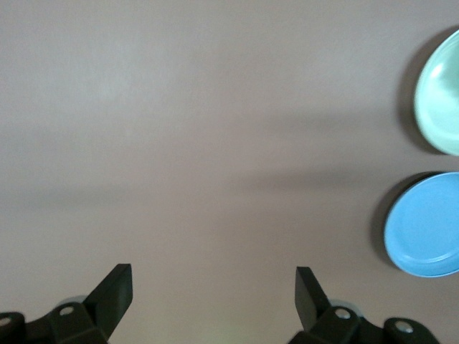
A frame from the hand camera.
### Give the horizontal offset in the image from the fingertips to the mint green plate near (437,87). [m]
0.309 meters to the right

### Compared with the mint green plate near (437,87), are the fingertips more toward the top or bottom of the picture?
bottom

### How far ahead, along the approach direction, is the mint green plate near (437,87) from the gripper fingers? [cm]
25.2 centimeters

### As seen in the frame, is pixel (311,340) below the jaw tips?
yes

